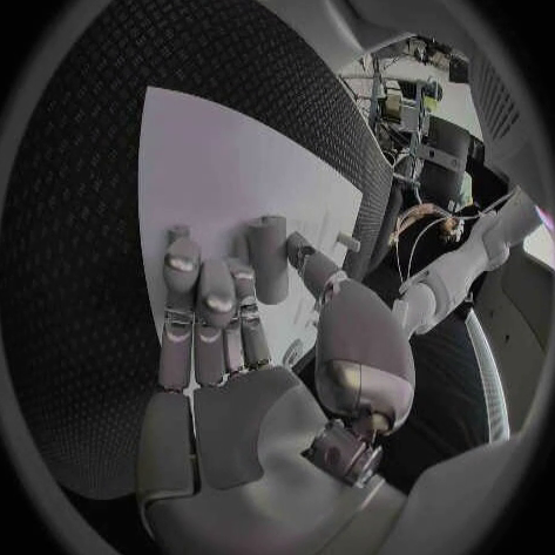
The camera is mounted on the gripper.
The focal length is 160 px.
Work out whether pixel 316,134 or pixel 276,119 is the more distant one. pixel 316,134
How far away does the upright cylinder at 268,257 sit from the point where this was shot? 141 mm
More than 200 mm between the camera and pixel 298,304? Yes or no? yes
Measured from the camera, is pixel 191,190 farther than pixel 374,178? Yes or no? no
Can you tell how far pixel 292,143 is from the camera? 136 mm
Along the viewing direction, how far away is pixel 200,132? 80 mm
